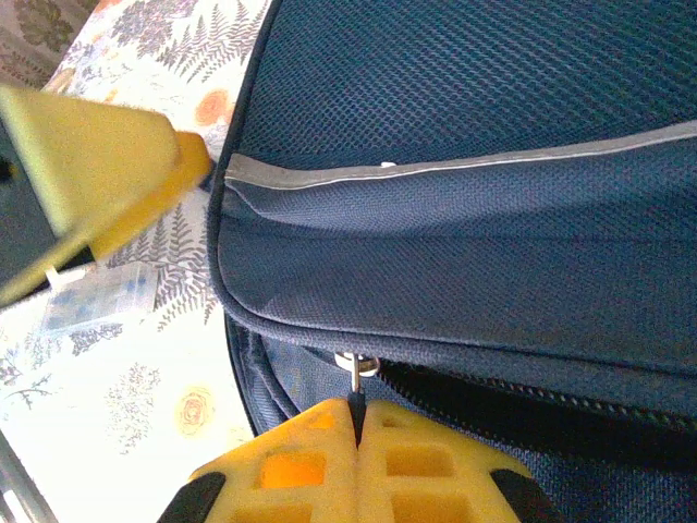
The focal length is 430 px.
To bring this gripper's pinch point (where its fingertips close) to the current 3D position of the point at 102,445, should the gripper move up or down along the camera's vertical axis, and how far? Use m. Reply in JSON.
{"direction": "down", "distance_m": 0.092}

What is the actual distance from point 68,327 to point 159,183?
28.1 cm

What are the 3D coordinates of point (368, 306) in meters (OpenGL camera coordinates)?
(0.004, -0.011, -0.099)

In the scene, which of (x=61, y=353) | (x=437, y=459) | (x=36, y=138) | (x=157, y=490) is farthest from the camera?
(x=61, y=353)

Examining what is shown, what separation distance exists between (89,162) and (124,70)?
0.455m

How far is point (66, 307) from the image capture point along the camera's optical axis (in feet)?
1.093

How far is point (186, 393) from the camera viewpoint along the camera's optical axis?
0.893 feet

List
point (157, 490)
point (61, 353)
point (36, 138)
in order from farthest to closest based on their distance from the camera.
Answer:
point (61, 353) > point (157, 490) > point (36, 138)

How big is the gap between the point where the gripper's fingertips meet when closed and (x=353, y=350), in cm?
1.6

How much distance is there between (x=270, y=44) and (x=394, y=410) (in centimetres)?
13.9

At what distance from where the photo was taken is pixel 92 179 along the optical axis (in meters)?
0.102

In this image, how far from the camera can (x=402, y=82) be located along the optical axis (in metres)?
0.122

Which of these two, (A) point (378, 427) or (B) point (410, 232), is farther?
(B) point (410, 232)

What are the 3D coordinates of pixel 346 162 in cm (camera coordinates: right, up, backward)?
(-0.1, 2.8, -12.4)

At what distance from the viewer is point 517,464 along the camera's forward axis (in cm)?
6.4

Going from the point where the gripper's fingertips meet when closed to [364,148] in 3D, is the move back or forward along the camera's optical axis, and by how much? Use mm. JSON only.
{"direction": "forward", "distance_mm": 29}

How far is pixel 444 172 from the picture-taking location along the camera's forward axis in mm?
105

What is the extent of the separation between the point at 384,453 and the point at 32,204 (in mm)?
94

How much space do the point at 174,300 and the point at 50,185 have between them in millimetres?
224

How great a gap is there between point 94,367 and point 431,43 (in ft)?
1.087

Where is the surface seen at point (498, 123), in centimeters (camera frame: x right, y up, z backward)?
(3.6, 3.4, -10.4)

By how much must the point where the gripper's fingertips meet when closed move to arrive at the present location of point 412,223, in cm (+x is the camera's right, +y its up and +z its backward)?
(1.5, 4.5, -1.9)

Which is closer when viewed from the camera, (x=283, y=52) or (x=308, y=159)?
(x=308, y=159)

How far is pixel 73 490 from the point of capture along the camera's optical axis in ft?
0.950

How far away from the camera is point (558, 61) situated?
0.101m

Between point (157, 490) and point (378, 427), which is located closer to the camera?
point (378, 427)

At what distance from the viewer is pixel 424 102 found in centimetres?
11.6
